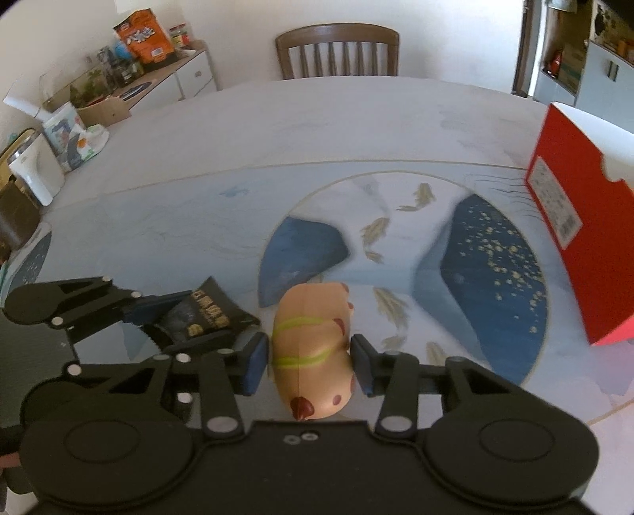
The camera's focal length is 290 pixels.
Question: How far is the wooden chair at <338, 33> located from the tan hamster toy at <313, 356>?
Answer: 113.2 centimetres.

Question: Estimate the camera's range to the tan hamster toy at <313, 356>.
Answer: 12.6 centimetres.

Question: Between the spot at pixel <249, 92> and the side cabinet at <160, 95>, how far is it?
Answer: 40.8 centimetres.

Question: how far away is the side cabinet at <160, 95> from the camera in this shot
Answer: 66.3 centimetres.

